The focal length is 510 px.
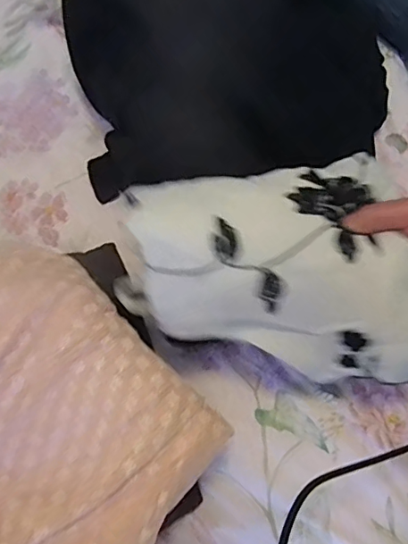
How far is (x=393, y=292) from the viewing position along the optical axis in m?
0.38

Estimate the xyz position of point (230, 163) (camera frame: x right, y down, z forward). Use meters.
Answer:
(0.029, -0.110, 0.527)

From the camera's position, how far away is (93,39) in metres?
0.53

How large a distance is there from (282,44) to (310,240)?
219 millimetres

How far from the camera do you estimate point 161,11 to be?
1.618ft

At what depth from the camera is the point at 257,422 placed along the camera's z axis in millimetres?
482

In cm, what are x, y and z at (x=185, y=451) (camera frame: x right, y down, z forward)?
(-1.4, 13.4, 37.2)

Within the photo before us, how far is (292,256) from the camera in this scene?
37.6cm

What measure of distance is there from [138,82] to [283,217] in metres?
0.24

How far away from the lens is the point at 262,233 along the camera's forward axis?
380mm

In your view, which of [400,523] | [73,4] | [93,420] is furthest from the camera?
[73,4]

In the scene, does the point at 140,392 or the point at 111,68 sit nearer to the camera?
the point at 140,392

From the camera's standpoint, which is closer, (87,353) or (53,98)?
(87,353)

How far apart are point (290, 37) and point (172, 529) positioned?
0.47 m

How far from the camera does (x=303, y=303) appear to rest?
385 mm

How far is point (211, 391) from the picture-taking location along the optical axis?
1.633ft

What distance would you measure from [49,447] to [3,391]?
5.2cm

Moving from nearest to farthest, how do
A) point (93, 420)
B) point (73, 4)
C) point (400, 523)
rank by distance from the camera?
point (93, 420)
point (400, 523)
point (73, 4)

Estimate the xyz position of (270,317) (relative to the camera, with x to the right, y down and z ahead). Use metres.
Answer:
(0.053, 0.037, 0.396)

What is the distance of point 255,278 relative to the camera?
1.249ft

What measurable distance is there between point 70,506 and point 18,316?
0.14 metres

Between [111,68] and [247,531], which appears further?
[111,68]

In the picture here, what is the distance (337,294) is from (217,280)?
3.63 inches
